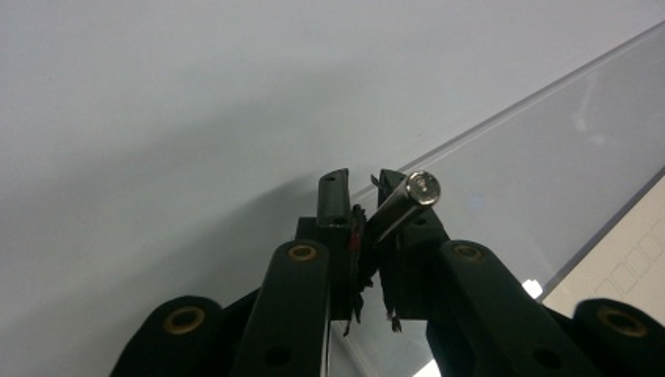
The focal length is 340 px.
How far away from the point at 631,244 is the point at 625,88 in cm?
8.1

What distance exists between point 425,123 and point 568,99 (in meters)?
0.076

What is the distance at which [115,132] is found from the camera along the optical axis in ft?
0.389

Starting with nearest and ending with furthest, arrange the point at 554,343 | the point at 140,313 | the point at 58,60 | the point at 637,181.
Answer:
the point at 554,343
the point at 140,313
the point at 58,60
the point at 637,181

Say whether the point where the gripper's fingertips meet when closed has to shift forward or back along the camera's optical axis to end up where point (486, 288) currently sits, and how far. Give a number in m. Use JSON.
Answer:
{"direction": "back", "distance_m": 0.052}

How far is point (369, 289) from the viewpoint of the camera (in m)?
0.101

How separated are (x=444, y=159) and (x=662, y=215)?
0.325 ft

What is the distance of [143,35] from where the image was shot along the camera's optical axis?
133mm

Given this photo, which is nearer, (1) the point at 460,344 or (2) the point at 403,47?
(1) the point at 460,344

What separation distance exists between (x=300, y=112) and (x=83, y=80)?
0.260ft

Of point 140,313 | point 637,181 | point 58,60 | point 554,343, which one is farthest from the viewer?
point 637,181

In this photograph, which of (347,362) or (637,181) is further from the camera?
(637,181)

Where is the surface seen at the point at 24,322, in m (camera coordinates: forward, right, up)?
(0.096, -0.087, -0.038)

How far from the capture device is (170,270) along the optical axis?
0.349 ft

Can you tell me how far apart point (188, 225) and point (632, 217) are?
176 mm

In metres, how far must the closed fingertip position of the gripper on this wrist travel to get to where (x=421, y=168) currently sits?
0.034

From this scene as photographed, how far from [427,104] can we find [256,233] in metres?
0.088

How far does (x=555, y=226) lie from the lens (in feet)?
0.439

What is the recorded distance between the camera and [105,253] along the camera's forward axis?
0.345 feet

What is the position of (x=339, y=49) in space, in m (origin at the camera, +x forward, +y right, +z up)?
(0.146, 0.003, 0.060)

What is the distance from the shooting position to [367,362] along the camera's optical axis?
0.106 metres

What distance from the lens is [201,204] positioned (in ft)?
0.377

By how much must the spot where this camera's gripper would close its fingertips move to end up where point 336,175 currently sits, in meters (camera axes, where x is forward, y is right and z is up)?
(-0.008, -0.009, 0.006)

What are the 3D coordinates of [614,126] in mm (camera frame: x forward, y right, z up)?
(157, 131, 29)

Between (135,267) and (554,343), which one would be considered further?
(135,267)

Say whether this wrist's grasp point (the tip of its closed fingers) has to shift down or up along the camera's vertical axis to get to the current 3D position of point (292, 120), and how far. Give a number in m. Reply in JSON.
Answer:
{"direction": "up", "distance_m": 0.028}

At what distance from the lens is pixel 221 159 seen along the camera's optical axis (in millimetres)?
122
